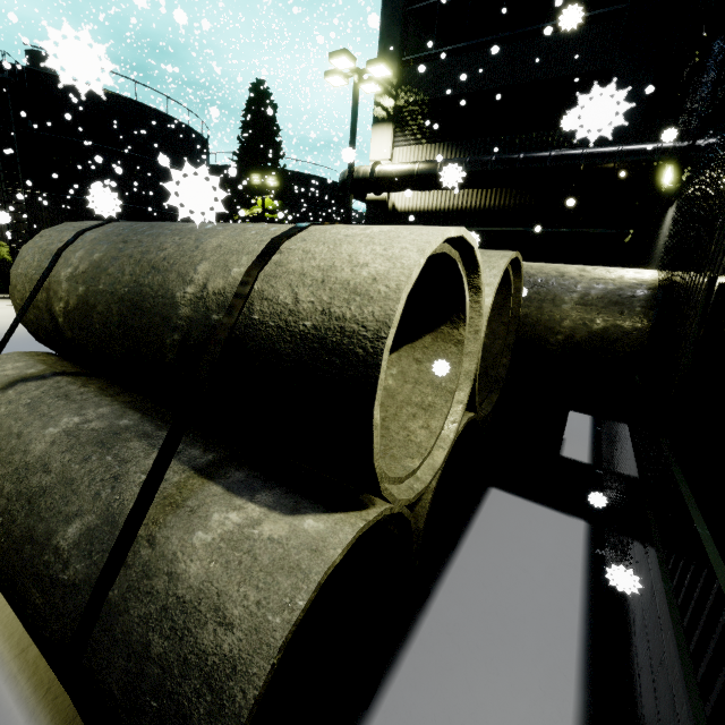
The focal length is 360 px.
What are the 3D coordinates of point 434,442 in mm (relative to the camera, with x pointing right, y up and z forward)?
(667, -740, 3359)

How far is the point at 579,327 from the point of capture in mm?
5102

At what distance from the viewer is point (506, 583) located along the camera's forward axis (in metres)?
4.19

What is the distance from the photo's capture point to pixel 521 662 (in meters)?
3.34

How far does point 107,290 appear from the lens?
3355mm

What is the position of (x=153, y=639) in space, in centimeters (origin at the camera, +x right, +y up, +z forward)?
(-104, -138, 181)

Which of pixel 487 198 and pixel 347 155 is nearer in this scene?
pixel 347 155

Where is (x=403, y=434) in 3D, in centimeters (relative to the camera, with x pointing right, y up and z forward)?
(40, -69, 348)

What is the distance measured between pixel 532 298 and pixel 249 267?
446 centimetres

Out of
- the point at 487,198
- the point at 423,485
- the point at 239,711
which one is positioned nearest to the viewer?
the point at 239,711

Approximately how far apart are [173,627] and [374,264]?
2176 millimetres

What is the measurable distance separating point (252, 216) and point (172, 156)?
851 centimetres

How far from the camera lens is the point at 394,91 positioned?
541 inches

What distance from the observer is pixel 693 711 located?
1.62m

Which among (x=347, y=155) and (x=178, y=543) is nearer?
(x=178, y=543)

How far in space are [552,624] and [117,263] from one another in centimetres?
562

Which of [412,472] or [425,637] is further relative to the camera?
[425,637]

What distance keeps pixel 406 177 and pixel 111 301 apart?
11849 millimetres

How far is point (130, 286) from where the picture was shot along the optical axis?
125 inches

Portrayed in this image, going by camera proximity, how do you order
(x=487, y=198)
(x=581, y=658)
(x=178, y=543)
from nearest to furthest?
1. (x=178, y=543)
2. (x=581, y=658)
3. (x=487, y=198)

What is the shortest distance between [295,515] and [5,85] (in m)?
29.5

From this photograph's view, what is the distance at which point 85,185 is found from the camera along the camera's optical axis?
21.7 metres

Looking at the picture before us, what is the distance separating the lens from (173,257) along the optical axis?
3055 millimetres
